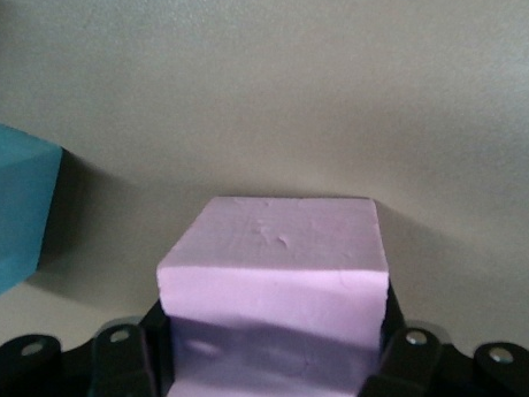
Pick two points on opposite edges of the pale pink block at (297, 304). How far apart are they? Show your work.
True span ~ 6.2 cm
Opposite edges: (162, 304), (384, 304)
Span in pixels = 384 - 162 = 222 px
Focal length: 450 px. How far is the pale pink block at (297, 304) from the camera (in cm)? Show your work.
Depth = focal length * true span / span in pixels = 450 * 6.2 / 222 = 12.6 cm
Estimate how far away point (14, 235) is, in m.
0.167
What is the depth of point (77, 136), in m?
0.177
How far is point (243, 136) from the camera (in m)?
0.172
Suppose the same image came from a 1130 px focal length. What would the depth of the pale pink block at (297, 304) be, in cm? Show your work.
Depth = focal length * true span / span in pixels = 1130 * 6.2 / 222 = 31.6 cm
